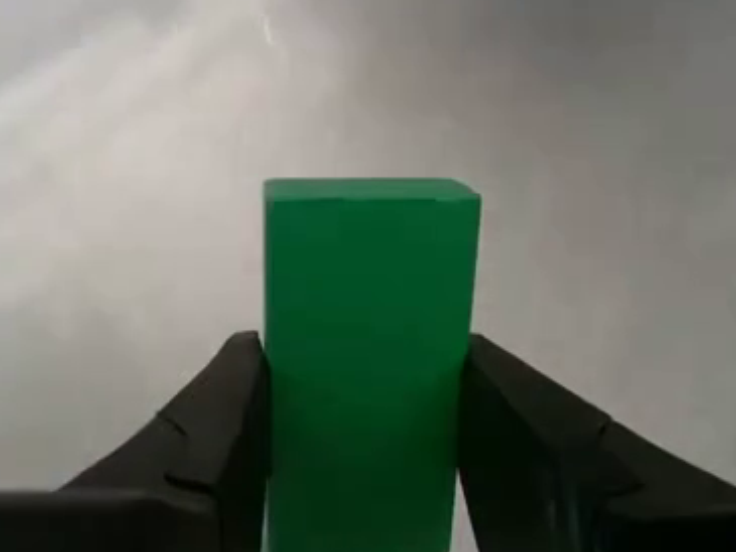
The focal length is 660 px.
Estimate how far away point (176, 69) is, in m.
0.28
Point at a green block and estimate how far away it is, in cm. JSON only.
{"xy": [370, 238], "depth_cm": 8.7}
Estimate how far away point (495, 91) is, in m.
0.34
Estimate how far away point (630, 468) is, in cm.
6.2
